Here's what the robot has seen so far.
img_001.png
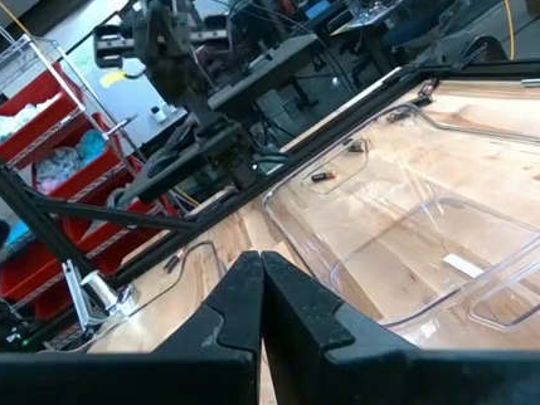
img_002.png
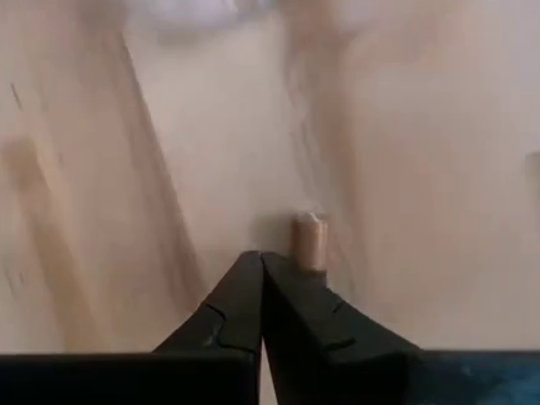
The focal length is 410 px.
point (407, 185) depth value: 117mm
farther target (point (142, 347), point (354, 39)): Point (142, 347)
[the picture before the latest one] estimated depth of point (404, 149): 583mm
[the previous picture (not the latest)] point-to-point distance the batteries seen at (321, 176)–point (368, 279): 293mm
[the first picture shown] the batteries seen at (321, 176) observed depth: 667mm
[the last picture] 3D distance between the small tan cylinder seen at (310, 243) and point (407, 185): 31mm
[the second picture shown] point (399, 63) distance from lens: 112mm
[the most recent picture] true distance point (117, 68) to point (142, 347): 95mm
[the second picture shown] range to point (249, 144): 125mm
